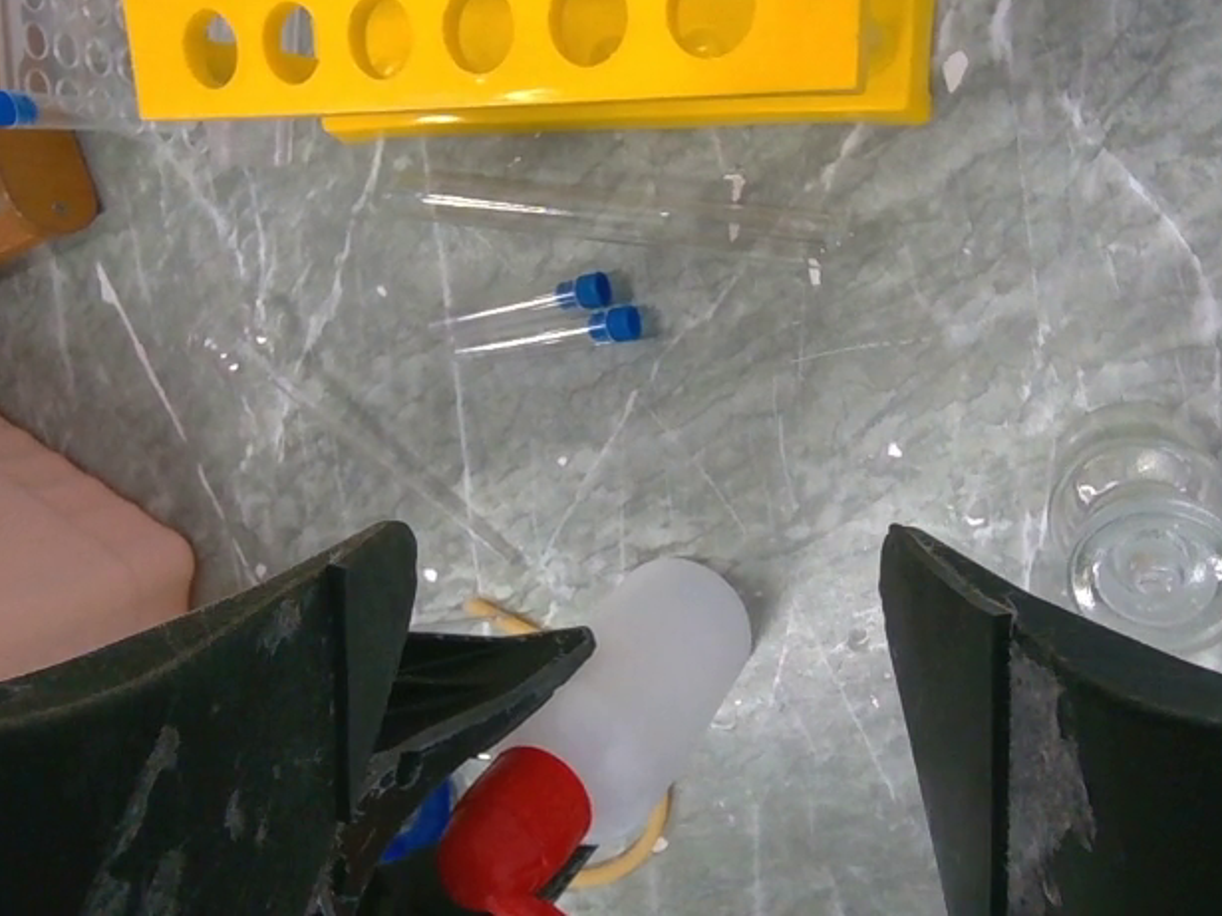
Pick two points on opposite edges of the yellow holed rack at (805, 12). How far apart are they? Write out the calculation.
Physical size ≈ 24.6 cm
Edge pixels: (130, 51), (928, 51)
Size in the image = 928 − 130 = 798 px
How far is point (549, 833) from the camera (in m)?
0.230
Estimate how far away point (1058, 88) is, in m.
0.253
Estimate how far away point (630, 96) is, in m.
0.210
